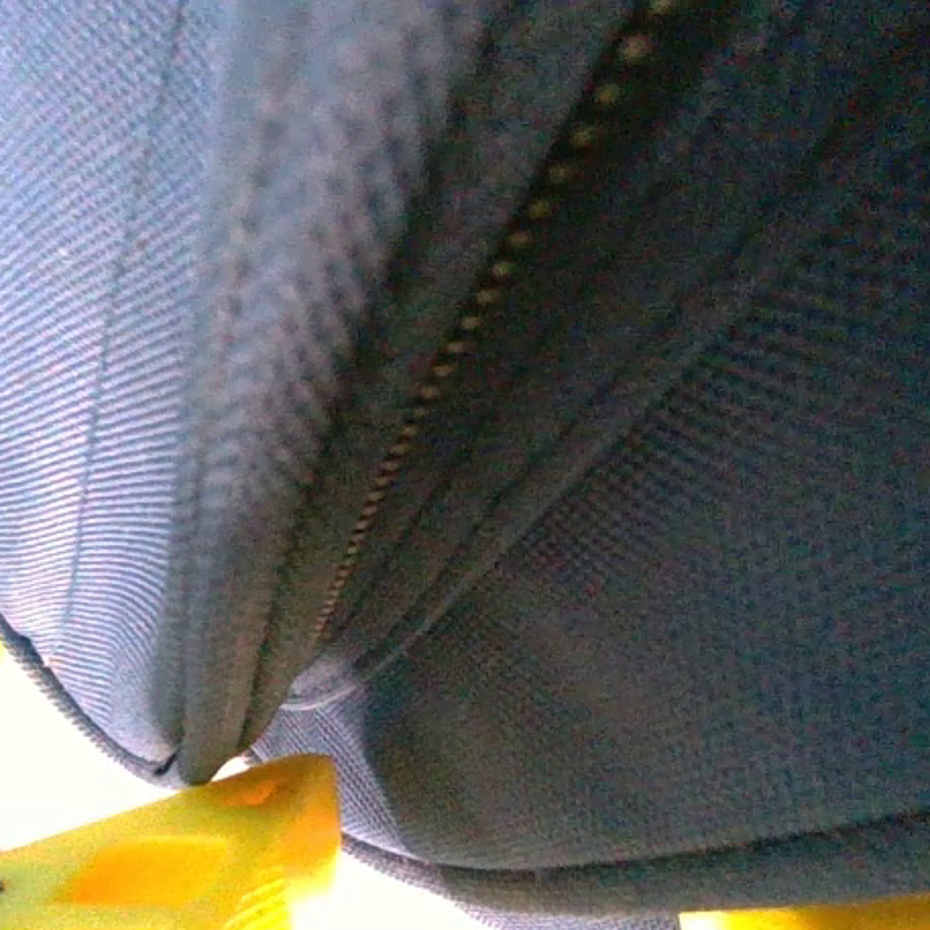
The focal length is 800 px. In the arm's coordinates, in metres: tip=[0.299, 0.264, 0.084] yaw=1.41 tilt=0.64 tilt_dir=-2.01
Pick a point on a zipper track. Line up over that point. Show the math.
Zipper track: at (619, 72)
Where the gripper would land: (501, 792)
Offset right in the picture ≈ 0.024 m
Offset up in the picture ≈ 0.070 m
Picture right, in the arm's axes = (cos(yaw), sin(yaw)) = (cos(1.41), sin(1.41)) = (0.160, 0.987)
Picture up, in the arm's axes = (-sin(yaw), cos(yaw)) = (-0.987, 0.160)
Move = offset right · picture right + offset up · picture up = 0.024 · (0.160, 0.987) + 0.070 · (-0.987, 0.160) = (-0.065, 0.035) m
New position = tip + move = (0.299, 0.264) + (-0.065, 0.035) = (0.234, 0.299) m
Distance to move = √((-0.065)² + 0.035²) = 0.074 m
Lined up before moving (within 0.02 m)? 0.074 ≥ 0.02, so no
